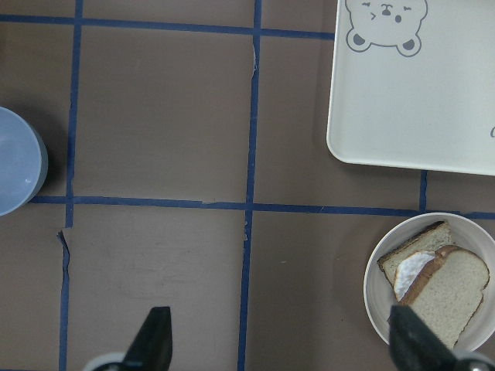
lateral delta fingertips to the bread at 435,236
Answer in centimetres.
23.4 centimetres to the right
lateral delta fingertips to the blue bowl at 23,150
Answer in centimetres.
30.8 centimetres to the left
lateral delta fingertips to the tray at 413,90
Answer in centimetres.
21.0 centimetres to the right
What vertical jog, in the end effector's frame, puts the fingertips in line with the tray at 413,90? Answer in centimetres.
15.1 centimetres up
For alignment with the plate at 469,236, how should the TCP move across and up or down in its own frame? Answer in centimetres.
28.5 centimetres to the right / 4.6 centimetres down
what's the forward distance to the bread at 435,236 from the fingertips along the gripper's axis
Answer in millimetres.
319 millimetres
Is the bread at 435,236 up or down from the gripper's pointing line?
down
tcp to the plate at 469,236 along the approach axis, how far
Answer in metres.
0.326 metres
